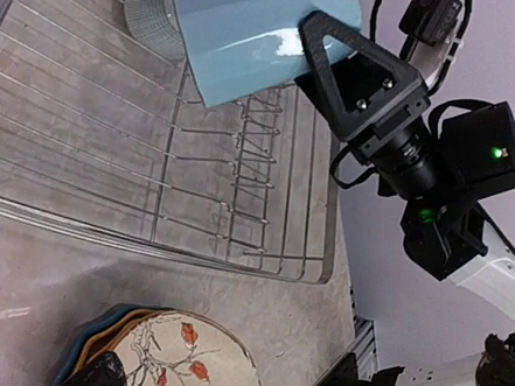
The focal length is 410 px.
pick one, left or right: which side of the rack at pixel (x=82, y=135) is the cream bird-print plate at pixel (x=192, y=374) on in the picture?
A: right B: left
A
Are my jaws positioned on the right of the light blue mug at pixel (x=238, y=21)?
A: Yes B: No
A
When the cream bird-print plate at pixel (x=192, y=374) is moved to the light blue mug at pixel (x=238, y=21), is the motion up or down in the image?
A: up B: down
A
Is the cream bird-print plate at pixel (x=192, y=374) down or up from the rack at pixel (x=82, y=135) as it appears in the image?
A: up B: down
B
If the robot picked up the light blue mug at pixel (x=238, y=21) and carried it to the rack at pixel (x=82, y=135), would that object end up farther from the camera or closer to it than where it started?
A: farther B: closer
A
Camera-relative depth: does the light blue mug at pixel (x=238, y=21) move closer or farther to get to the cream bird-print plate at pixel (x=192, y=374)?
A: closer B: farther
B
